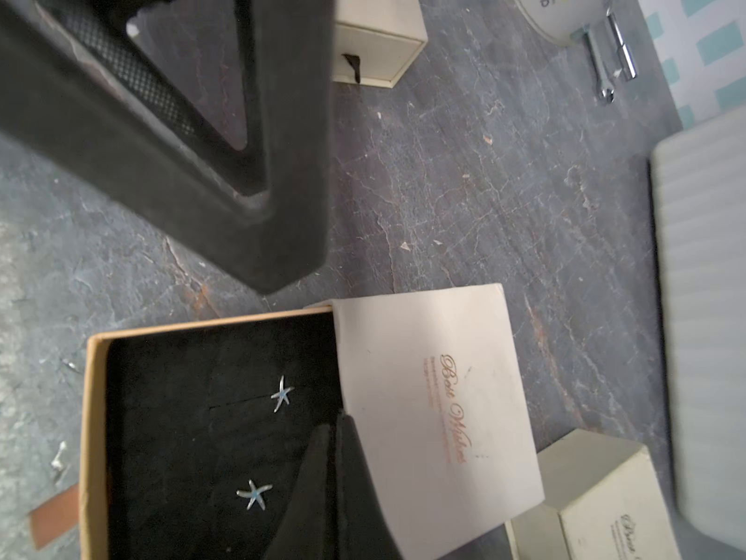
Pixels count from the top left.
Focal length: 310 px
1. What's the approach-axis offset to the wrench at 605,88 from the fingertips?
Roughly 280mm.
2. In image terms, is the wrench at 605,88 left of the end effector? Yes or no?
No
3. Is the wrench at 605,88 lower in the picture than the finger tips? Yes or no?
No.
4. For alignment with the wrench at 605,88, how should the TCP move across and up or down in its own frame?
262mm to the right and 100mm up.
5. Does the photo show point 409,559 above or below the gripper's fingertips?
Below.
